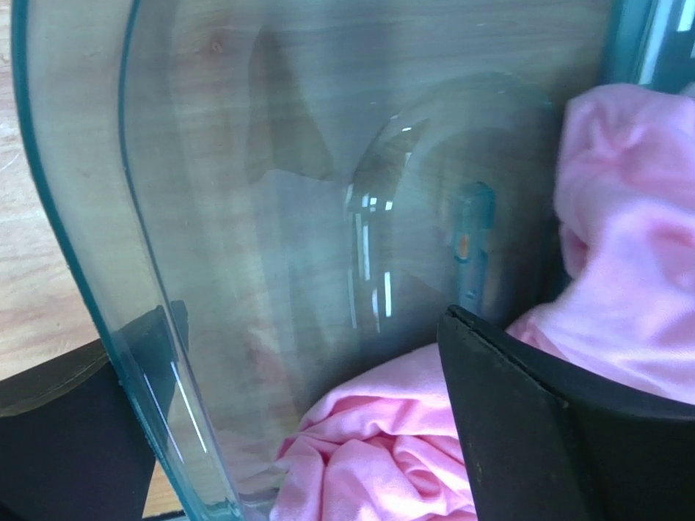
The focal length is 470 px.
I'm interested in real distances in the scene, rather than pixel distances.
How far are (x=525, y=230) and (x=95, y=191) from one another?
190 millimetres

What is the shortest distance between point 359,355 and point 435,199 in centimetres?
9.3

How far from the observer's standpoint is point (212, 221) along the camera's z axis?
0.626ft

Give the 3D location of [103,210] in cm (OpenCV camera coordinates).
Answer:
(-9.5, -2.0, 17.7)

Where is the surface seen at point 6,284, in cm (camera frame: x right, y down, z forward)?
(-14.0, 1.0, 18.2)

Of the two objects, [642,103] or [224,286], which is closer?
[642,103]

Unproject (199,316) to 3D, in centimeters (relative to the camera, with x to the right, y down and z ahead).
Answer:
(-6.9, 2.6, 21.4)

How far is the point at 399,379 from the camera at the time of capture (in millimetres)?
224

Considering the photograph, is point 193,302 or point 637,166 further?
point 193,302

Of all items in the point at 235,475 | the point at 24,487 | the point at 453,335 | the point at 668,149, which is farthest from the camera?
the point at 235,475

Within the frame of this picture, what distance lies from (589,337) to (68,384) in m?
0.174

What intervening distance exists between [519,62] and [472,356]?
12.6cm

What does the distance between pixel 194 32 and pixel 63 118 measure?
0.055m

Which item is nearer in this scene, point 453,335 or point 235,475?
point 453,335

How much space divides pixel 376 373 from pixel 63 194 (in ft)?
0.513

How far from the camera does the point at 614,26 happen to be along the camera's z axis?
0.613ft

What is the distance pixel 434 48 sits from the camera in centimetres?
17.6

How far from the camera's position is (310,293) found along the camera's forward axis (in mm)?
223

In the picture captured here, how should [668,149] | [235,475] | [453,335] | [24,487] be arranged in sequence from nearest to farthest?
[24,487] → [453,335] → [668,149] → [235,475]

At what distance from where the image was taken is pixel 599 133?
184mm

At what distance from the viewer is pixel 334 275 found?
220mm

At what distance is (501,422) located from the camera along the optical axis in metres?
0.102

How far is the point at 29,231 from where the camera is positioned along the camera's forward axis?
0.173 metres
